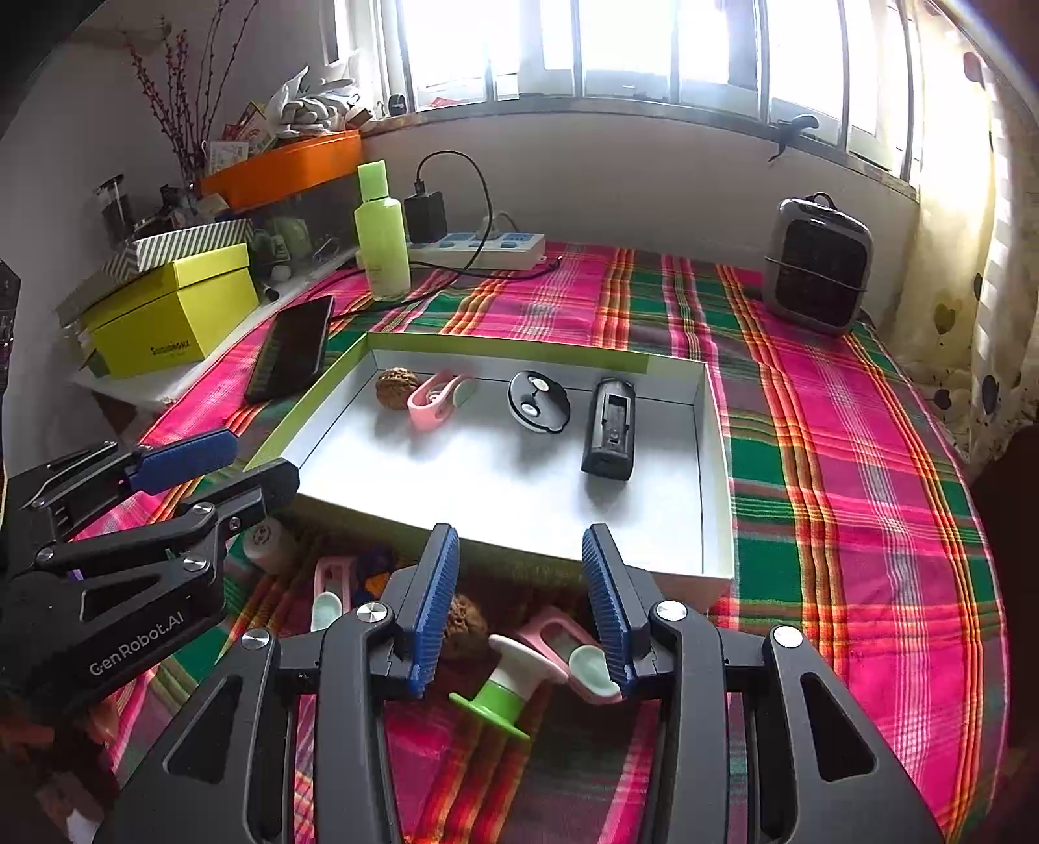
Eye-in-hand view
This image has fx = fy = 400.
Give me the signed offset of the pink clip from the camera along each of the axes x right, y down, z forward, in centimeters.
(-4.9, -2.4, 24.5)

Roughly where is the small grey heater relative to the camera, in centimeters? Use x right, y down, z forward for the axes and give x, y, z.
(30.1, -17.1, 28.5)

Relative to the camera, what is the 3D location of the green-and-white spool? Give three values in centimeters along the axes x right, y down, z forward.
(-0.2, 8.8, 11.9)

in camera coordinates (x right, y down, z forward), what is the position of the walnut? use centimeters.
(-7.7, -3.1, 24.9)

